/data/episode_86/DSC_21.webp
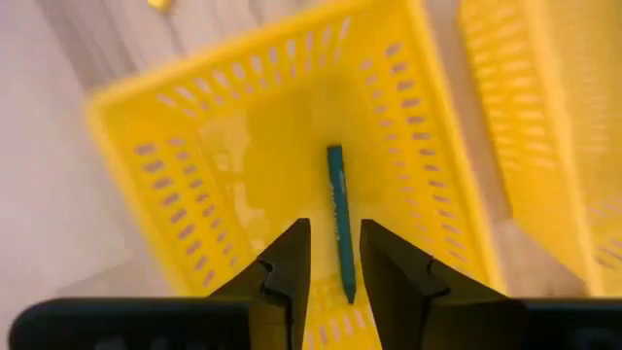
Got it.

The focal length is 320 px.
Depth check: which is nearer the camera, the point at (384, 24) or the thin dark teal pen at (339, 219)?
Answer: point at (384, 24)
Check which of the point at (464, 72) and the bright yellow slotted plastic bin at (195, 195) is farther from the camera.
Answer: point at (464, 72)
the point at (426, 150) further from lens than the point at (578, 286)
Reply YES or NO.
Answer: NO
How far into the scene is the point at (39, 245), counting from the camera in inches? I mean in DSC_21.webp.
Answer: 6.3
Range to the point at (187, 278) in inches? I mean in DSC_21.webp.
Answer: 4.4
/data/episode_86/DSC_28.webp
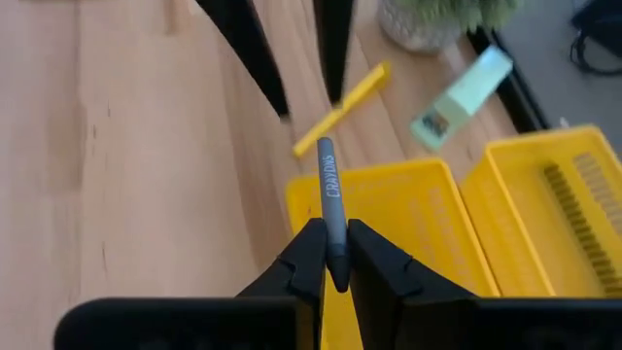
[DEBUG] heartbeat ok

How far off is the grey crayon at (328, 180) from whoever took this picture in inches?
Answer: 4.5
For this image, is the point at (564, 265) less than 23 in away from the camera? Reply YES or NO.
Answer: YES
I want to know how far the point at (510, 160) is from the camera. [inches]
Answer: 10.3
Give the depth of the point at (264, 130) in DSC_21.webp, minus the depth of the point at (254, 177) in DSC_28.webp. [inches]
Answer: -3.6
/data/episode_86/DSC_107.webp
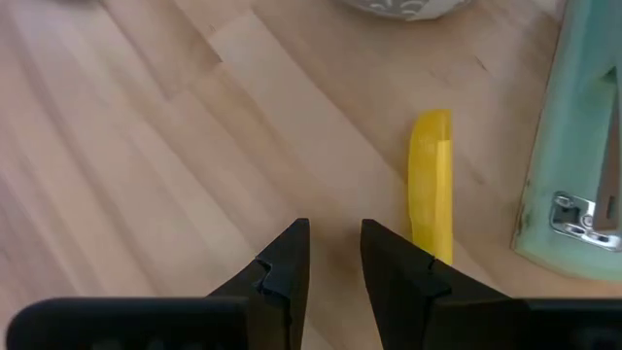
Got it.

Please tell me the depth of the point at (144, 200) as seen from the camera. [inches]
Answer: 4.5
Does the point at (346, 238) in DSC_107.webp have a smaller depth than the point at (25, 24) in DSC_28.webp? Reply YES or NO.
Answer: YES
